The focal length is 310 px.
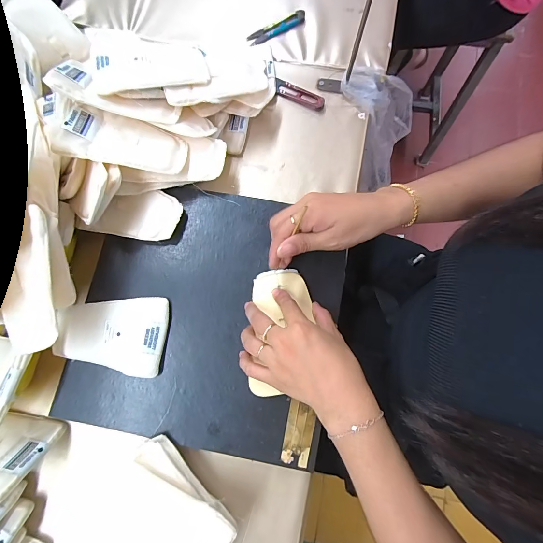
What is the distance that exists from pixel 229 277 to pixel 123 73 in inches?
10.12

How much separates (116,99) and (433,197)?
36.3 cm

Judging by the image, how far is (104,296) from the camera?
367mm

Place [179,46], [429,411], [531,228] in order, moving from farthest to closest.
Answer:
[179,46], [429,411], [531,228]

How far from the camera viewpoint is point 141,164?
1.147 ft

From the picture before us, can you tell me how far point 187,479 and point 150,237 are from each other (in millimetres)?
272

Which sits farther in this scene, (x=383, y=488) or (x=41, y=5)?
(x=41, y=5)

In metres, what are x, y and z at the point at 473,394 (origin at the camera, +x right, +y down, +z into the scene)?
(0.129, 0.078, 0.197)

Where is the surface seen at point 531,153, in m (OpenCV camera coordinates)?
(0.266, -0.120, 0.317)

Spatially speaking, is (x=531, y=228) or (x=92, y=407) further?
(x=92, y=407)

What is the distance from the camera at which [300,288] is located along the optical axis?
1.224 ft

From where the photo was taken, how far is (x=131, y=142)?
358 millimetres

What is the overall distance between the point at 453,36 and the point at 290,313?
2.759 ft

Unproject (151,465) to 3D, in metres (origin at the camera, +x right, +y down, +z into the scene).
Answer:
(-0.125, 0.202, 0.324)

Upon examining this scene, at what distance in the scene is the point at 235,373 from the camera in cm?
36.3

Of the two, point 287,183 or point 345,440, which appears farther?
point 287,183

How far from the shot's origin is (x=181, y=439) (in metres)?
0.346

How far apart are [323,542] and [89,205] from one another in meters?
1.195

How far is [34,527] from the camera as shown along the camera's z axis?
343 millimetres

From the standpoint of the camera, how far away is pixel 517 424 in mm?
172

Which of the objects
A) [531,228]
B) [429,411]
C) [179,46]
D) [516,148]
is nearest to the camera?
[531,228]

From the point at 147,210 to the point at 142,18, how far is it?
357 millimetres

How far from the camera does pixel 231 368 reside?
36.4 centimetres
